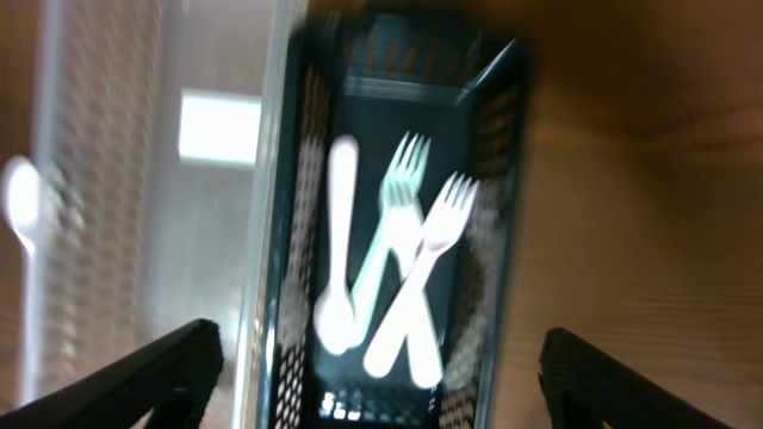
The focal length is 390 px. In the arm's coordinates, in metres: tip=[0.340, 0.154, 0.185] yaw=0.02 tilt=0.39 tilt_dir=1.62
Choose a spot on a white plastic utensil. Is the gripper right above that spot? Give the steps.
White plastic utensil: at (332, 316)
Spot straight below the gripper: (382, 251)
Error right in the picture ≈ -0.037 m
Error up in the picture ≈ -0.049 m
Picture right, in the arm's axes = (cos(yaw), sin(yaw)) = (cos(0.02), sin(0.02)) = (1.000, 0.020)
Picture up, in the arm's axes = (-sin(yaw), cos(yaw)) = (-0.020, 1.000)
Move = error right × picture right + error up × picture up = -0.037 × (1.000, 0.020) + (-0.049) × (-0.020, 1.000) = (-0.036, -0.050) m
Target = tip + move = (0.340, 0.154) + (-0.036, -0.050) = (0.304, 0.104) m
Length of the move = √((-0.036)² + (-0.050)²) = 0.062 m
Lined up (within 0.02 m)? 0.062 ≥ 0.02, so no
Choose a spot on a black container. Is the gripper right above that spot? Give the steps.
Black container: at (394, 73)
Spot straight below the gripper: (382, 251)
Error right in the picture ≈ 0.007 m
Error up in the picture ≈ 0.122 m
Picture right, in the arm's axes = (cos(yaw), sin(yaw)) = (cos(0.02), sin(0.02)) = (1.000, 0.020)
Picture up, in the arm's axes = (-sin(yaw), cos(yaw)) = (-0.020, 1.000)
Move = error right × picture right + error up × picture up = 0.007 × (1.000, 0.020) + 0.122 × (-0.020, 1.000) = (0.005, 0.122) m
Target = tip + move = (0.340, 0.154) + (0.005, 0.122) = (0.345, 0.276) m
Length of the move = √(0.005² + 0.122²) = 0.122 m
Lined up (within 0.02 m)? 0.122 ≥ 0.02, so no
